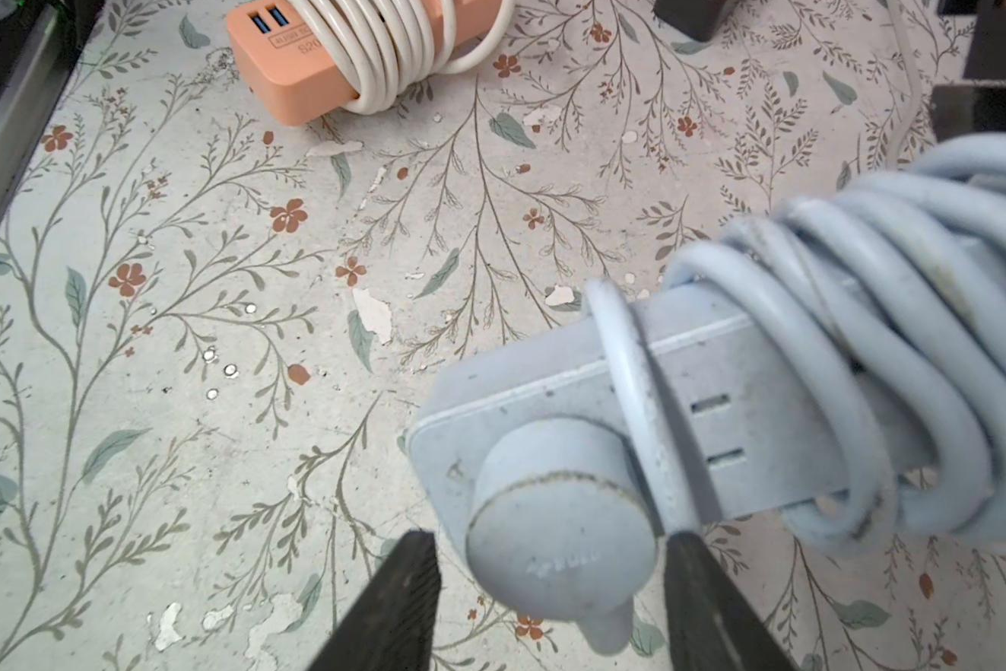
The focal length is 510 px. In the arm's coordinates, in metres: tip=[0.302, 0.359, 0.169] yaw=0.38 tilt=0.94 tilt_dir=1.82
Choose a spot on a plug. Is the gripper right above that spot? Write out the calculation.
Plug: pixel (560, 521)
Spot straight below the gripper: (553, 564)
Error right in the picture: about -0.001 m
Error up in the picture: about 0.007 m
Picture right, in the arm's axes = (cos(yaw), sin(yaw)) = (cos(0.38), sin(0.38)) = (0.929, 0.371)
Picture up, in the arm's axes = (-sin(yaw), cos(yaw)) = (-0.371, 0.929)
Move = error right * picture right + error up * picture up = -0.001 * (0.929, 0.371) + 0.007 * (-0.371, 0.929) = (-0.004, 0.006) m
Target = tip + move = (0.302, 0.359) + (-0.004, 0.006) = (0.298, 0.365) m
Length of the move = sqrt((-0.004)^2 + 0.006^2) = 0.007 m
Lined up (within 0.02 m)? 0.007 < 0.02, so yes
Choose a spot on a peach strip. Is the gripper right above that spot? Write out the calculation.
Peach strip: pixel (292, 55)
Spot straight below the gripper: (553, 564)
Error right in the picture: about -0.116 m
Error up in the picture: about 0.205 m
Picture right, in the arm's axes = (cos(yaw), sin(yaw)) = (cos(0.38), sin(0.38)) = (0.929, 0.371)
Picture up, in the arm's axes = (-sin(yaw), cos(yaw)) = (-0.371, 0.929)
Move = error right * picture right + error up * picture up = -0.116 * (0.929, 0.371) + 0.205 * (-0.371, 0.929) = (-0.184, 0.147) m
Target = tip + move = (0.302, 0.359) + (-0.184, 0.147) = (0.118, 0.506) m
Length of the move = sqrt((-0.184)^2 + 0.147^2) = 0.236 m
Lined up (within 0.02 m)? 0.236 >= 0.02, so no
